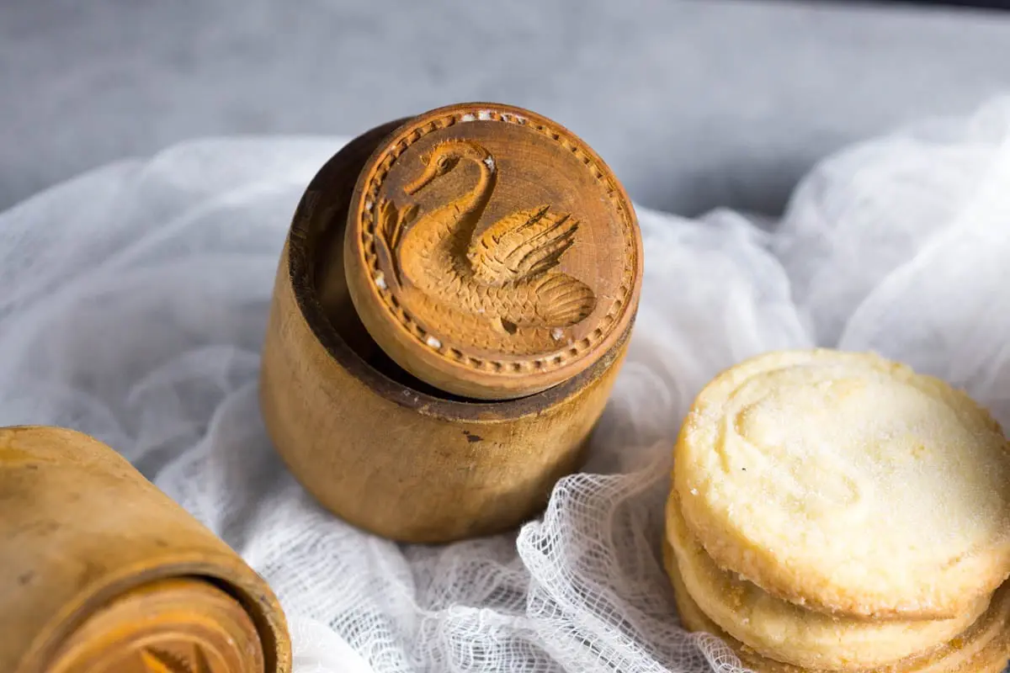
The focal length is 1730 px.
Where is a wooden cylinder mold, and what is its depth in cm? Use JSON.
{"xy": [449, 322], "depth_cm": 30.1}
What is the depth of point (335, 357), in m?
0.304
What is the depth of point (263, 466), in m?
0.358
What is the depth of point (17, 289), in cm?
35.8
